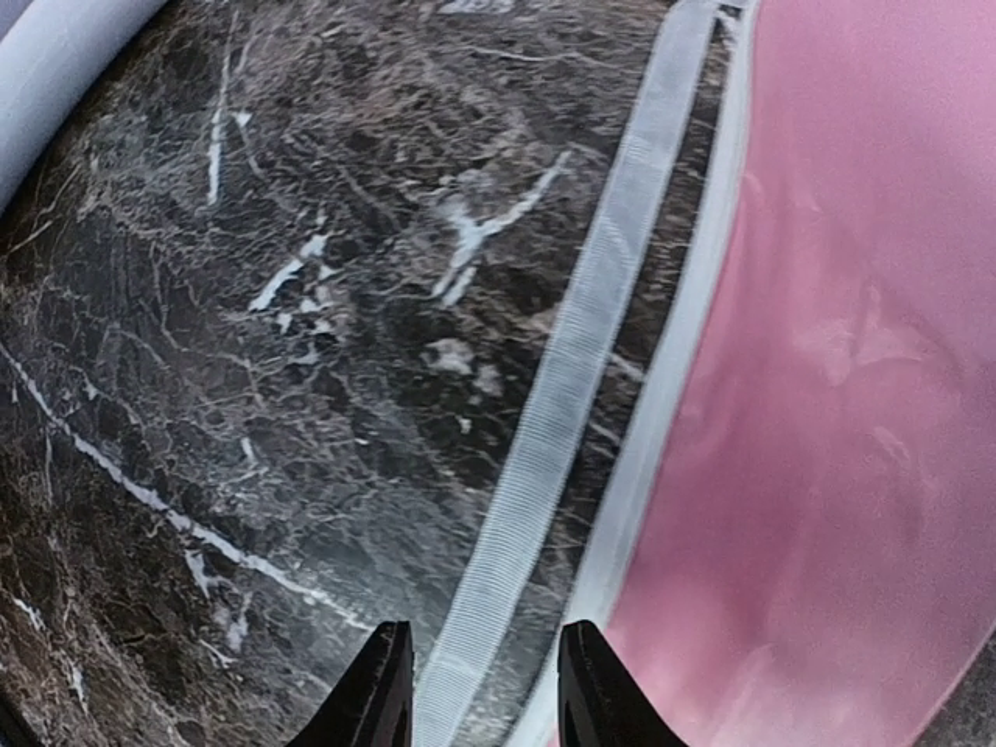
Question: The pink fabric @ (806, 603) is the destination. Which way should the white zip strip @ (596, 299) be pushed: left or right?
Answer: right

Question: Does the white zip strip need to move down or up in the image so that it reaches the pink fabric @ (806, 603)?
Answer: down

